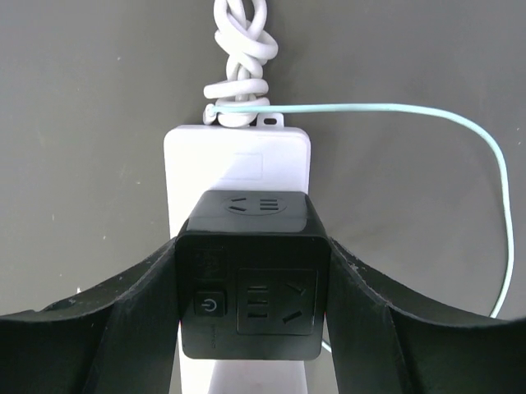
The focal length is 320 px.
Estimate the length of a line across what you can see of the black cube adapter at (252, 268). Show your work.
Actual size: about 8.0 cm
Edges: (251, 358), (253, 191)
Size in pixels = sqrt((253 - 251)^2 + (358 - 191)^2) = 167 px
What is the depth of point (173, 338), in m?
0.118
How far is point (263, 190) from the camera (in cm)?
17.7
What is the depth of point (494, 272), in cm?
22.0
